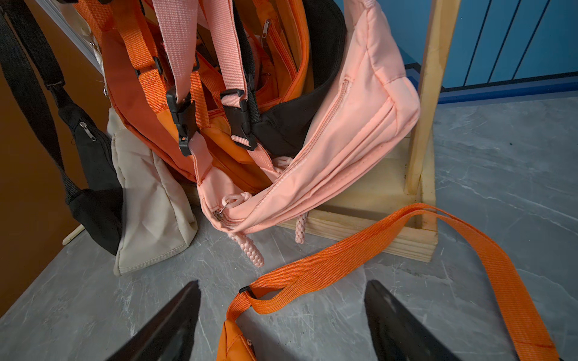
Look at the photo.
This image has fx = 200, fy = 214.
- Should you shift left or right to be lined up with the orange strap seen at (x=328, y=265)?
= right
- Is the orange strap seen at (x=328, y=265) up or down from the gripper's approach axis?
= down
